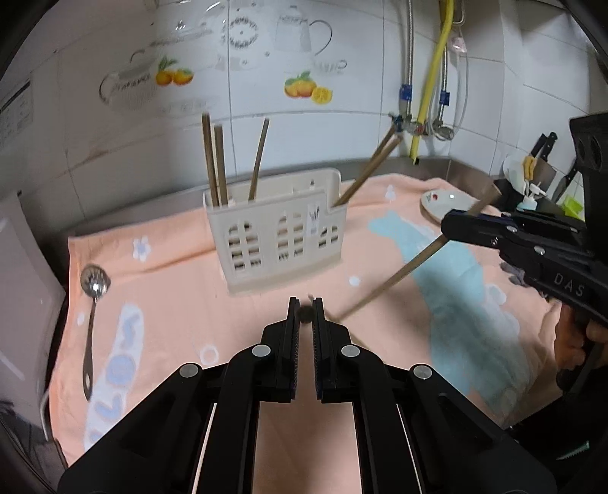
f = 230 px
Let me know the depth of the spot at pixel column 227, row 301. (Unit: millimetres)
316 millimetres

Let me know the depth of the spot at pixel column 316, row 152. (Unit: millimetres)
454 millimetres

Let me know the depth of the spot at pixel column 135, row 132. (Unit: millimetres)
280 millimetres

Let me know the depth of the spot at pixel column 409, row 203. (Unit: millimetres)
554 millimetres

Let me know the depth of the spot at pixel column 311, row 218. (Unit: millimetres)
303 millimetres

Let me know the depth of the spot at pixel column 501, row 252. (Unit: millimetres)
104 millimetres

